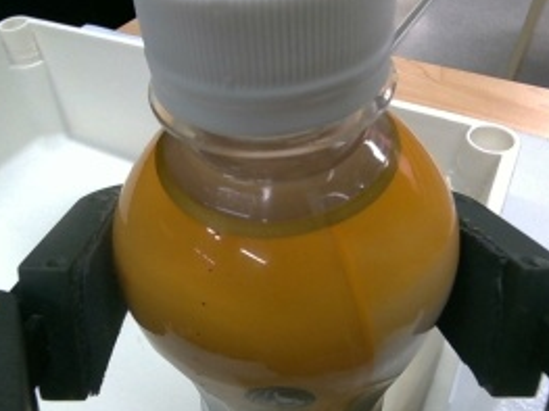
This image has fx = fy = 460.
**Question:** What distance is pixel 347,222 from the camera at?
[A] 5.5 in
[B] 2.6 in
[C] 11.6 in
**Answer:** [B]

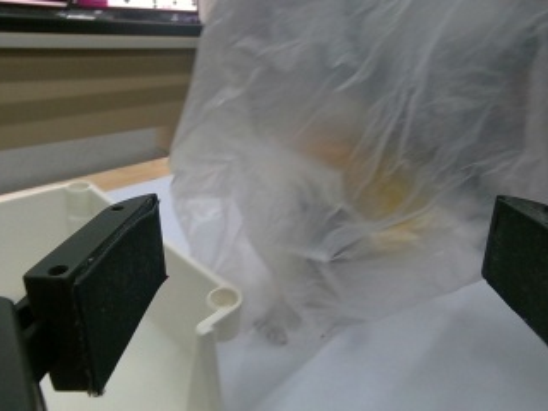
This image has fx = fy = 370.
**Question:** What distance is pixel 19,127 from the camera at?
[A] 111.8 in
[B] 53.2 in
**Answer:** [B]

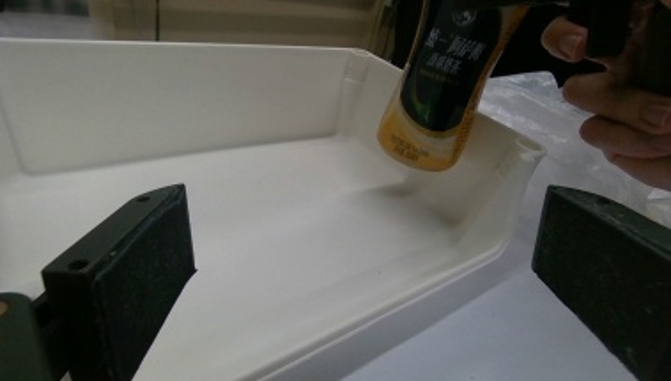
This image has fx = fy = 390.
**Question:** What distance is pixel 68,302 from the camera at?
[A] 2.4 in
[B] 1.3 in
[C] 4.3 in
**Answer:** [A]

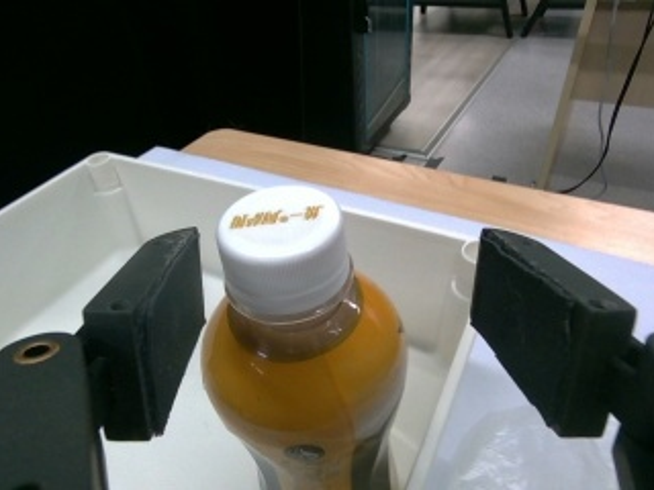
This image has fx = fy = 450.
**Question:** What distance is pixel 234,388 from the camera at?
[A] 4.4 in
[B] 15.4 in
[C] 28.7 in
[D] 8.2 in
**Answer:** [A]

